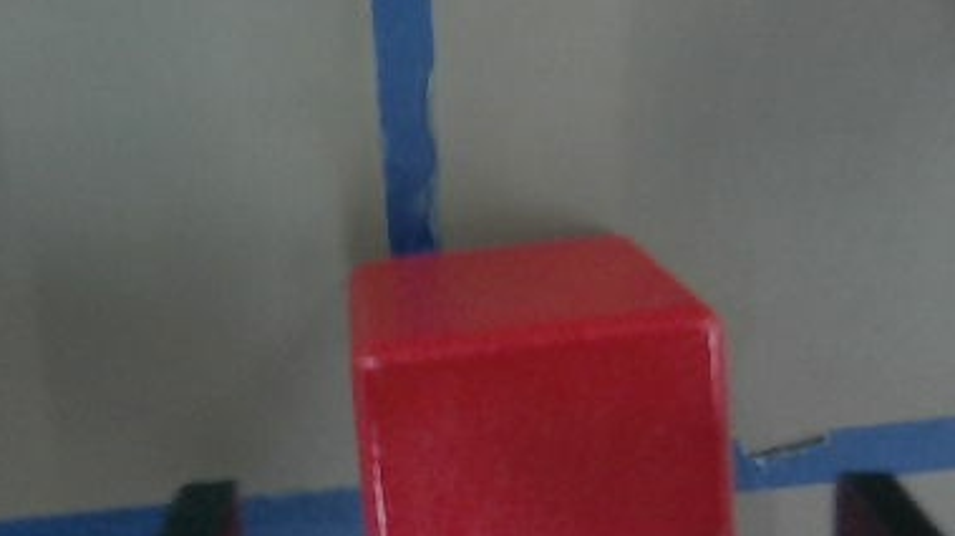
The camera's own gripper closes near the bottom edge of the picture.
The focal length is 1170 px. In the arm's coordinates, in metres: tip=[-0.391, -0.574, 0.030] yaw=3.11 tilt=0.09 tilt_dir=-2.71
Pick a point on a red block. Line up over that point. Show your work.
Red block: at (543, 424)
Where the gripper would land: (530, 521)
Error right in the image ≈ 0.001 m
Error up in the image ≈ 0.016 m
Image right, in the arm's axes = (cos(yaw), sin(yaw)) = (cos(3.11), sin(3.11)) = (-1.000, 0.032)
Image up, in the arm's axes = (-sin(yaw), cos(yaw)) = (-0.032, -1.000)
Move = error right × image right + error up × image up = 0.001 × (-1.000, 0.032) + 0.016 × (-0.032, -1.000) = (-0.002, -0.016) m
Target = tip + move = (-0.391, -0.574) + (-0.002, -0.016) = (-0.393, -0.590) m
Distance to move = √((-0.002)² + (-0.016)²) = 0.016 m
Lined up before the move (within 0.02 m)? 0.016 < 0.02, so yes
